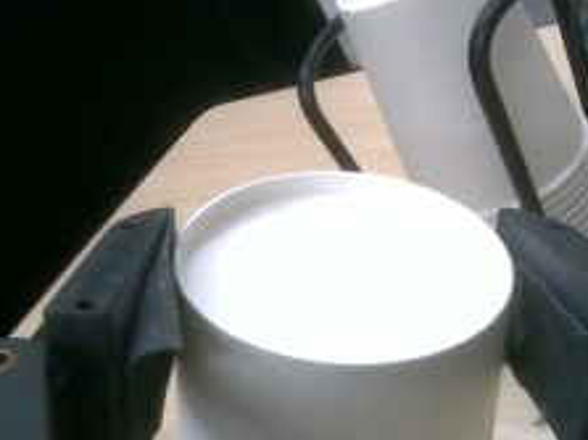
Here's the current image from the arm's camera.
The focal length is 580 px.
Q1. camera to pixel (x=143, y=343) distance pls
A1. 7 centimeters

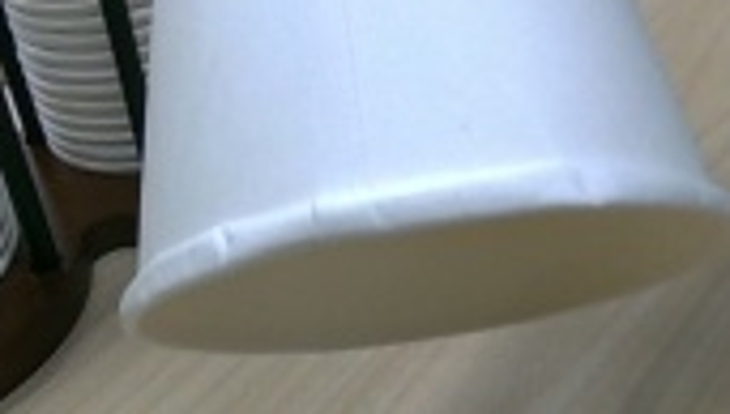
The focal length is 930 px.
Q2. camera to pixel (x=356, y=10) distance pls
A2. 10 centimeters

